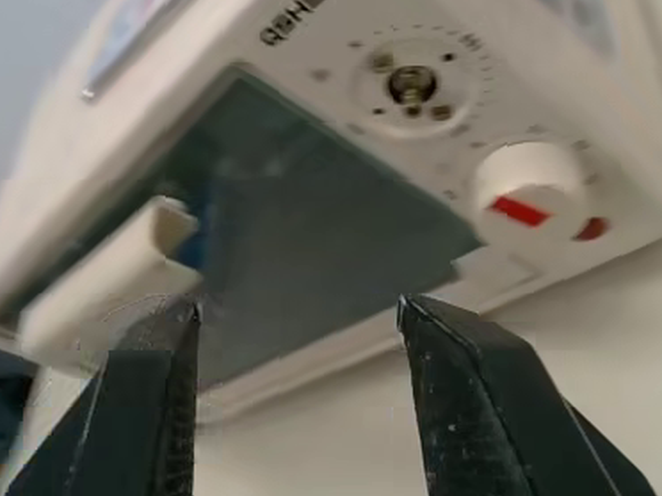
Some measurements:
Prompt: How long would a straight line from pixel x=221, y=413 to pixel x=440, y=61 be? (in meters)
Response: 0.300 m

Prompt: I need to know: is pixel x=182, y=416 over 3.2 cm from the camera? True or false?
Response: True

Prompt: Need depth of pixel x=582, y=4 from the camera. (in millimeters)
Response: 259 mm

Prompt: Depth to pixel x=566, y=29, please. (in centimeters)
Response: 23.9 cm

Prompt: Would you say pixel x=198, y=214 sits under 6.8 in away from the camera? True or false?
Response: False

